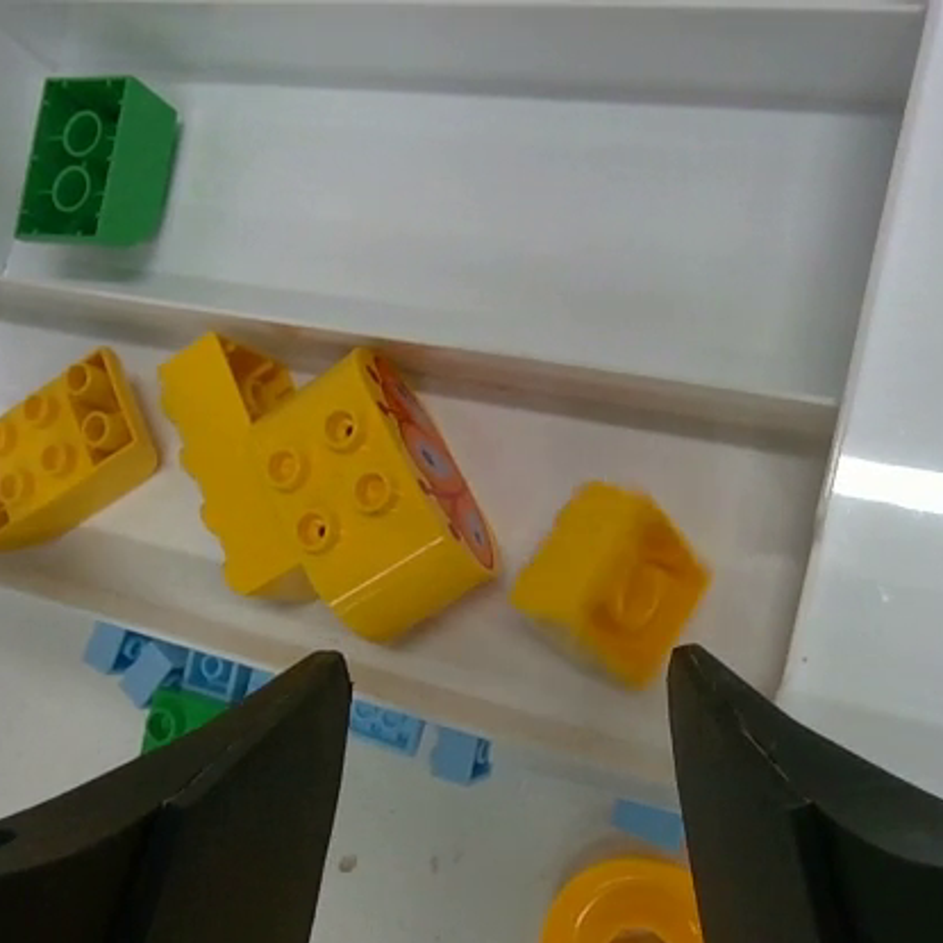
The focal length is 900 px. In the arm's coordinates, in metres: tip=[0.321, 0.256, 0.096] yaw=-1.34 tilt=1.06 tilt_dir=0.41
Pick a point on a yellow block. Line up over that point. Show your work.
Yellow block: at (71, 448)
Spot straight below the gripper: (602, 675)
Error right in the image ≈ -0.139 m
Error up in the image ≈ 0.063 m
Image right, in the arm's axes = (cos(yaw), sin(yaw)) = (cos(-1.34), sin(-1.34)) = (0.229, -0.973)
Image up, in the arm's axes = (-sin(yaw), cos(yaw)) = (0.973, 0.229)
Move = error right × image right + error up × image up = -0.139 × (0.229, -0.973) + 0.063 × (0.973, 0.229) = (0.029, 0.150) m
Target = tip + move = (0.321, 0.256) + (0.029, 0.150) = (0.350, 0.406) m
Distance to move = √(0.029² + 0.150²) = 0.153 m
Lined up before moving (within 0.02 m)? 0.153 ≥ 0.02, so no
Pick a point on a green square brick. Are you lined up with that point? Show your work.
Green square brick: at (103, 153)
Spot straight below the gripper: (602, 675)
Error right in the image ≈ -0.133 m
Error up in the image ≈ 0.146 m
Image right, in the arm's axes = (cos(yaw), sin(yaw)) = (cos(-1.34), sin(-1.34)) = (0.229, -0.973)
Image up, in the arm's axes = (-sin(yaw), cos(yaw)) = (0.973, 0.229)
Move = error right × image right + error up × image up = -0.133 × (0.229, -0.973) + 0.146 × (0.973, 0.229) = (0.112, 0.163) m
Target = tip + move = (0.321, 0.256) + (0.112, 0.163) = (0.433, 0.419) m
Distance to move = √(0.112² + 0.163²) = 0.198 m
Lined up (within 0.02 m)? 0.198 ≥ 0.02, so no
